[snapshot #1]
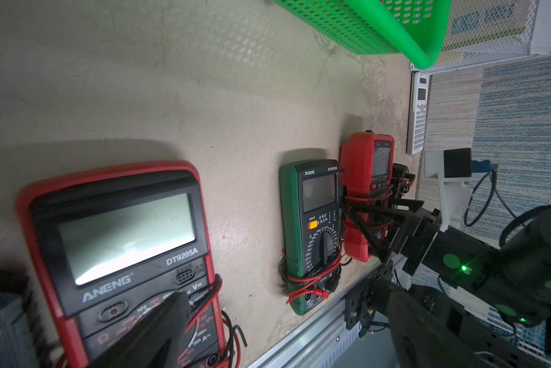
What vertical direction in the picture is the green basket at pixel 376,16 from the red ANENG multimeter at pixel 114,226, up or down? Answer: Up.
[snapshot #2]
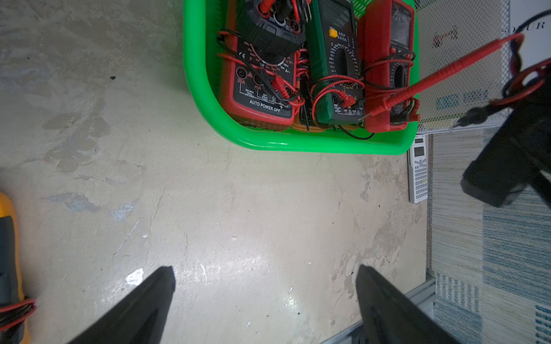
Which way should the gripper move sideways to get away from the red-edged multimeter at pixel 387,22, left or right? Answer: Left.
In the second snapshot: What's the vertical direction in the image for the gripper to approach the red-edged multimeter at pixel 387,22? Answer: Up.
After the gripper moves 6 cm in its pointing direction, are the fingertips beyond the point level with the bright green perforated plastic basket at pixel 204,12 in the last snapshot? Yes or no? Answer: No.
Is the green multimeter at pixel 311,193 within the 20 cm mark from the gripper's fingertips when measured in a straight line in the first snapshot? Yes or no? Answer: Yes.
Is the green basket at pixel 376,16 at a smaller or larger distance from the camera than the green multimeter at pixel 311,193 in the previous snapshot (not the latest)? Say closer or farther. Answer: Closer.
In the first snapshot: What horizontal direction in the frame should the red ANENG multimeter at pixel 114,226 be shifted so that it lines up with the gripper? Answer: Right.
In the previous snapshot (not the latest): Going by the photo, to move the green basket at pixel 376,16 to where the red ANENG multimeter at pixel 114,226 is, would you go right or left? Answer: Left.
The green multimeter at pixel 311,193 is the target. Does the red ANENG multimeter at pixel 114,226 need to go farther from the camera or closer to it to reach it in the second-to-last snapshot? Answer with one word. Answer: Farther.
